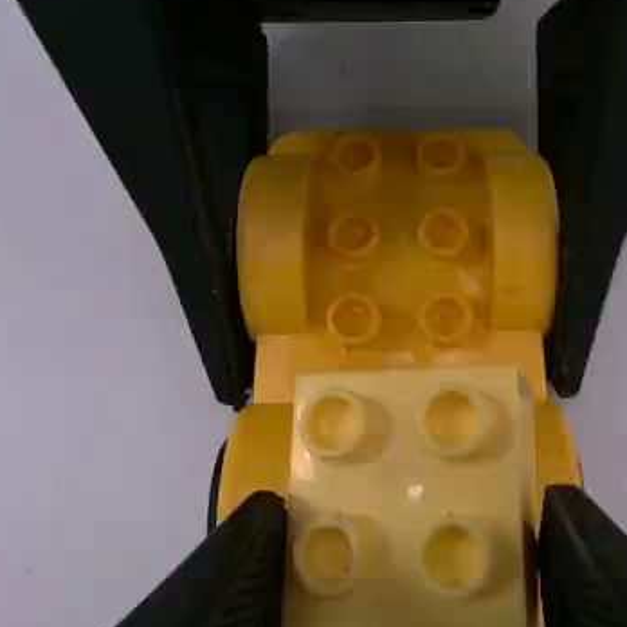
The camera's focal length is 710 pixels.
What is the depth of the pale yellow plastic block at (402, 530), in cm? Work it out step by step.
Physical size ≈ 3.2 cm
Edge pixels: (290, 530), (532, 530)
Size in pixels = 532 - 290 = 242 px
Distance from the camera = focal length * physical size / size in pixels = 710 * 3.2 / 242 = 9.4 cm
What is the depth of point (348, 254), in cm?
12.2
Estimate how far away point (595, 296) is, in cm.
11.9
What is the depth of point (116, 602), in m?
0.130
